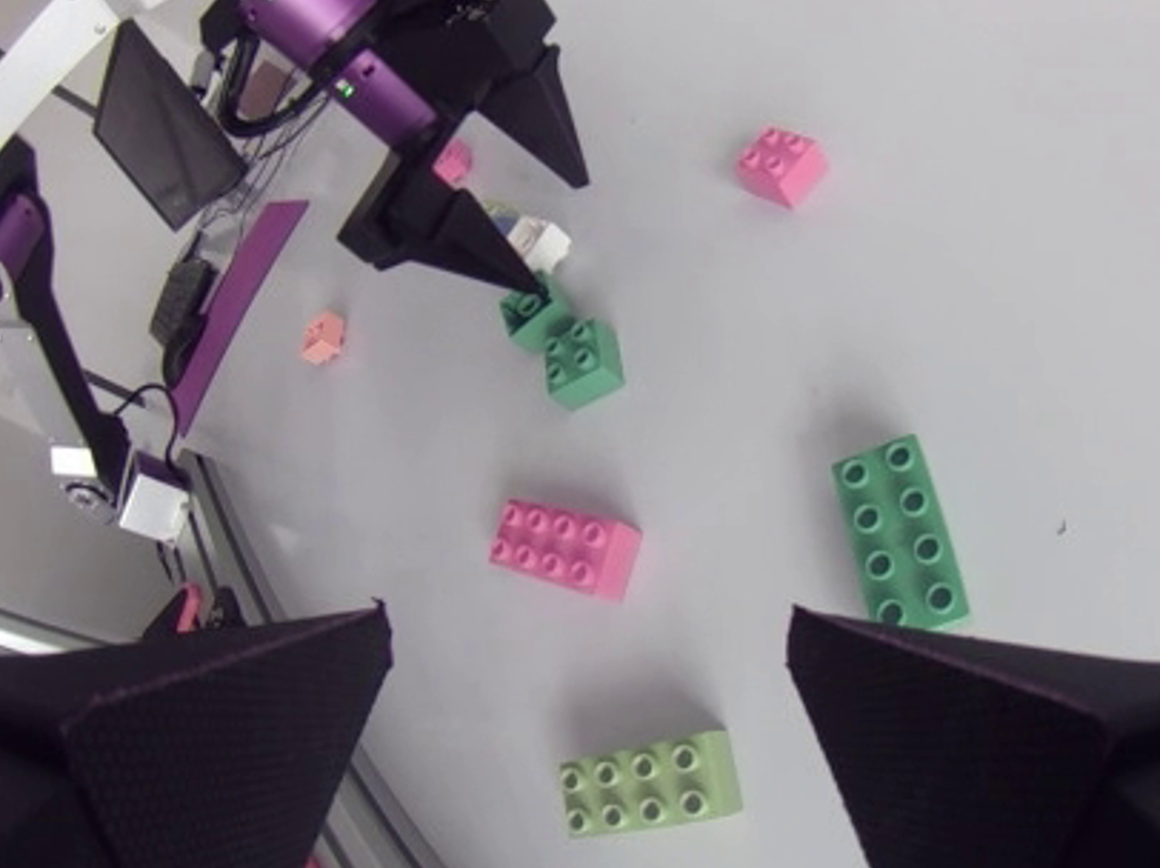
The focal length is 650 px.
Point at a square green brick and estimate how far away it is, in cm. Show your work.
Pixel: (581, 349)
Edge pixels: (566, 330), (599, 397)
Size in pixels = √((599 − 566)² + (397 − 330)²) = 75 px
Physical size ≈ 3.6 cm
Distance = focal length × physical size / size in pixels = 650 × 3.6 / 75 = 31.2 cm
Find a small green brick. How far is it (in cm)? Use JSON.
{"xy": [658, 786], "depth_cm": 20.1}
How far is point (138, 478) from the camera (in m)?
0.48
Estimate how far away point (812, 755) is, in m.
0.20
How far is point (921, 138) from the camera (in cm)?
24.8
